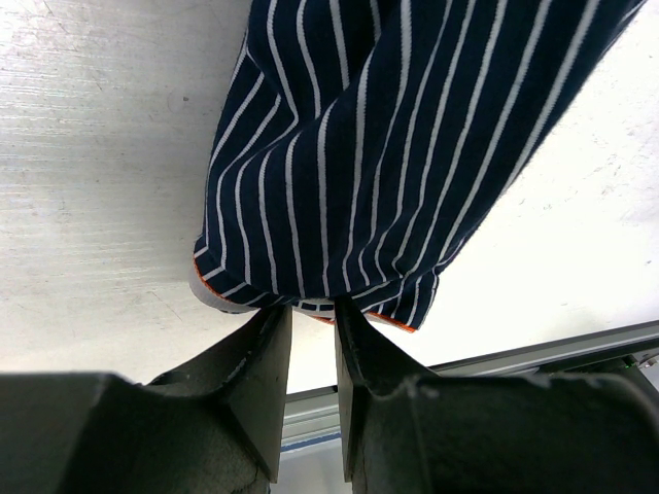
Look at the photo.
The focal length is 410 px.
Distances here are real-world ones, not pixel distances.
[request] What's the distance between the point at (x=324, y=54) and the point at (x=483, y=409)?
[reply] 7.2 cm.
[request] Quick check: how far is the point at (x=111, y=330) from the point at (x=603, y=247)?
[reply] 24.7 cm.
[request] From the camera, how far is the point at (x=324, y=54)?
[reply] 8.1 cm.
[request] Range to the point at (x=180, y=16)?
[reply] 8.4 cm.
